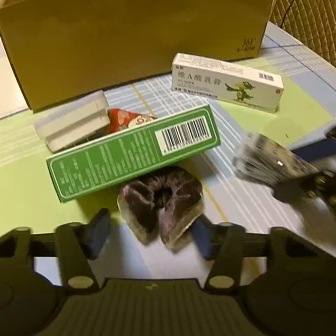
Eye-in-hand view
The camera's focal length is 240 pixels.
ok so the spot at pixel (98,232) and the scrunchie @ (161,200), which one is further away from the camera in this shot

the scrunchie @ (161,200)

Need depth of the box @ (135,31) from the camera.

215 millimeters

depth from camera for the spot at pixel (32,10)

147 millimeters

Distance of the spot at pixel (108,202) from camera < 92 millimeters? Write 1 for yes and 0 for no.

0

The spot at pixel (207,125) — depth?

157 millimeters

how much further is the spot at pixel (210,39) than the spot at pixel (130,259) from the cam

105 millimeters

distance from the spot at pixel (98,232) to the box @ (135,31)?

198 millimeters

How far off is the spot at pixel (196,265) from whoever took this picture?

159 millimeters

